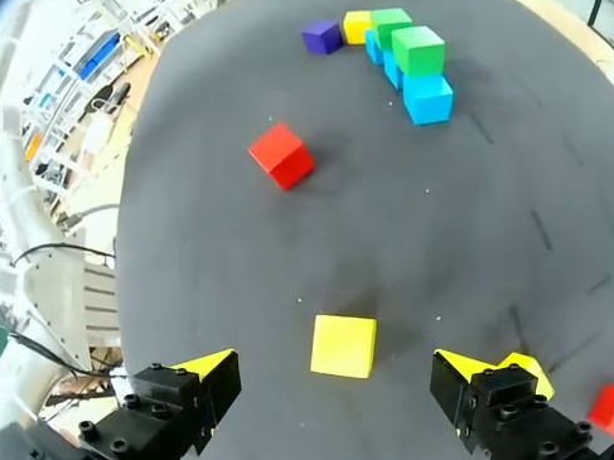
Would a leftward swipe starting at the green cube at pixel <419, 49>, as seen by the camera, head toward the purple cube at pixel <320, 35>? yes
If the photo were rotated 90 degrees clockwise, which would be further left: the yellow cube at pixel <343, 348> or the purple cube at pixel <320, 35>? the yellow cube
If you index the photo as a matrix with rows counted from the top, does the purple cube at pixel <320, 35> sit in a later row than the red cube at pixel <279, 150>? no
Where would you grab the green cube at pixel <419, 49>, its right or left side, to pull it in toward the middle of the image? left
With y measured upward from the image's bottom edge, is the y of the yellow cube at pixel <343, 348> less than the y of the green cube at pixel <419, 49>? yes
